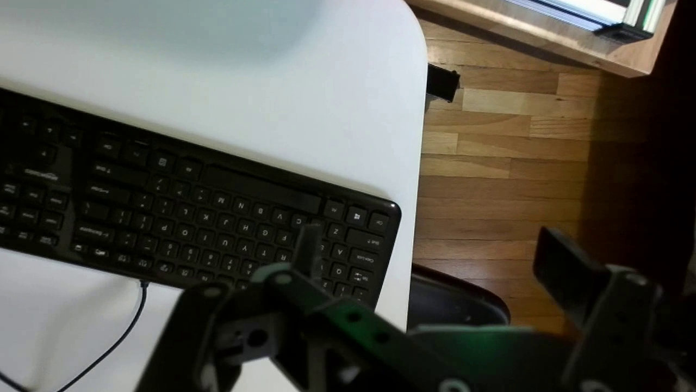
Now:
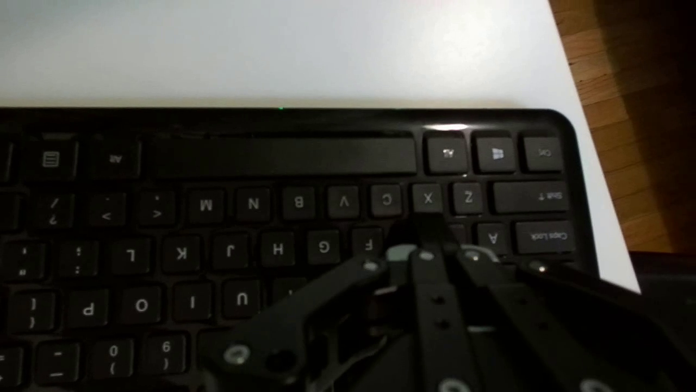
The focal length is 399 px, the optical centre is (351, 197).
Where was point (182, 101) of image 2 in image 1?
[223, 144]
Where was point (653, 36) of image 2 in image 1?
[642, 99]
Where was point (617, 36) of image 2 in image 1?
[612, 89]
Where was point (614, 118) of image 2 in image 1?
[575, 157]
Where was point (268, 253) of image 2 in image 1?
[241, 228]
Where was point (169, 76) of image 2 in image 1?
[220, 131]
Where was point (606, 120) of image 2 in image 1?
[568, 157]
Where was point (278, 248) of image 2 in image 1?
[246, 227]
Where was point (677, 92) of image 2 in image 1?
[638, 153]
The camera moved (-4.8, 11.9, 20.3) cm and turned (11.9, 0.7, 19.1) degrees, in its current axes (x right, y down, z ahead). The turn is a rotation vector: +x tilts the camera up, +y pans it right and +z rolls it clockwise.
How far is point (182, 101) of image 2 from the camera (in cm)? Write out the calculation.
In image 1: (223, 144)
Lens distortion: small
With the camera's turn undone = (223, 144) rotated by (-11.9, -0.7, -19.1) degrees = (220, 272)
Shift in y = 272 - 101 = 171 px
Pixels from centre = 272 - 197 = 75 px
Depth = (focal length * move down - pixels from centre * move ahead) / shift = (399 * 11.9 - 75 * 20.3) / 171 = (4748.1 - 1522.5) / 171 = 3225.6 / 171 = 18.9 cm
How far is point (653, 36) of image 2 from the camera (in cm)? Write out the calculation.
In image 1: (642, 99)
Lens distortion: small
With the camera's turn undone = (642, 99) rotated by (-11.9, -0.7, -19.1) degrees = (588, 100)
Shift in x = 588 - 653 = -65 px
Pixels from centre = 588 - 351 = 237 px
Depth = (focal length * move right - pixels from centre * move ahead) / shift = (399 * (-4.8) - 237 * 20.3) / (-65) = (-1915.2 - 4811.1) / (-65) = -6726.3 / (-65) = 103.5 cm
